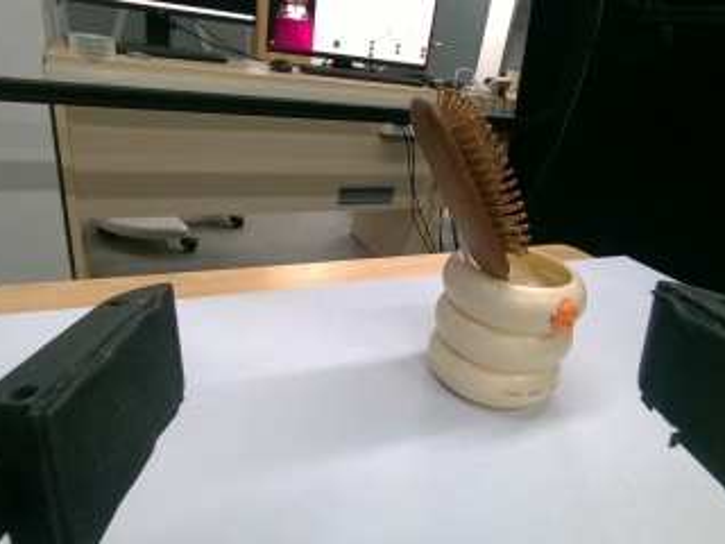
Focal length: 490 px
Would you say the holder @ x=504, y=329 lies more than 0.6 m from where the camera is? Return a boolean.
false
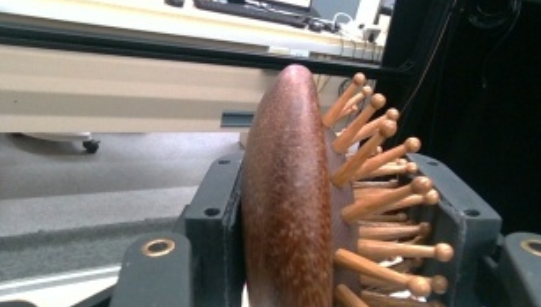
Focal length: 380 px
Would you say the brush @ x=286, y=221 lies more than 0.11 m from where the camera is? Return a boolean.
false
